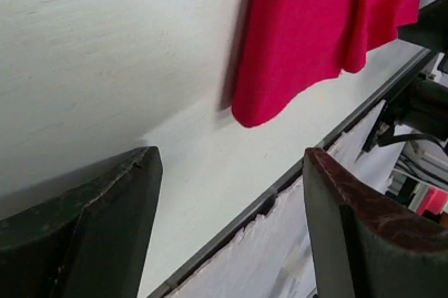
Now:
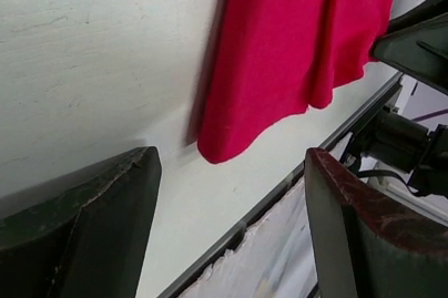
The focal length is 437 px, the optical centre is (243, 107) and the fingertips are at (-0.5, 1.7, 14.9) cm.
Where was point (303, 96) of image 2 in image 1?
[336, 61]
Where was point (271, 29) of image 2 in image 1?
out of view
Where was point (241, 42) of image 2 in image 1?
[271, 7]
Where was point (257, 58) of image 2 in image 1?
[289, 23]
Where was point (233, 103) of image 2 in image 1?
[265, 69]
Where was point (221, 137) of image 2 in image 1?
[254, 102]
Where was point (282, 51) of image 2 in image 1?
[314, 16]
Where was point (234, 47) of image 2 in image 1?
[265, 12]
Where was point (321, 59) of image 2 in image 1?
[354, 23]
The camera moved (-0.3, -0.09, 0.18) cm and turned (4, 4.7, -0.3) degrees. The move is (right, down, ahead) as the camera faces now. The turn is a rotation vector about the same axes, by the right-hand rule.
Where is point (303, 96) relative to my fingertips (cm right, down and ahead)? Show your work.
In image 1: (336, 61)
Lens distortion: small
With the camera's turn undone = (336, 61) rotated by (-4, -4.7, 0.3) degrees = (299, 92)
Shift in x = 299 - 303 = -4 px, too small to triangulate
Depth by eye ≈ 23.5 cm
Right of the camera = (x - centre x) · depth / focal length = (303 - 243) · 23.5 / 437 = 3.2 cm
Down from the camera = (y - centre y) · depth / focal length = (96 - 107) · 23.5 / 437 = -0.6 cm
From the fingertips = (right, down, depth) - fingertips = (3.2, -0.6, 23.5) - (-0.5, 1.7, 14.9) = (3.7, -2.3, 8.6) cm
Between the fingers? no
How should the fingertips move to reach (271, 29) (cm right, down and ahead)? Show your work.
In image 1: out of view, so can't triangulate
Depth by eye ≈ 16.9 cm
Right of the camera = (x - centre x) · depth / focal length = (271 - 243) · 16.9 / 437 = 1.1 cm
Down from the camera = (y - centre y) · depth / focal length = (29 - 107) · 16.9 / 437 = -3.0 cm
From the fingertips = (right, down, depth) - fingertips = (1.1, -3.0, 16.9) - (-0.5, 1.7, 14.9) = (1.6, -4.7, 2.0) cm
Between the fingers? no
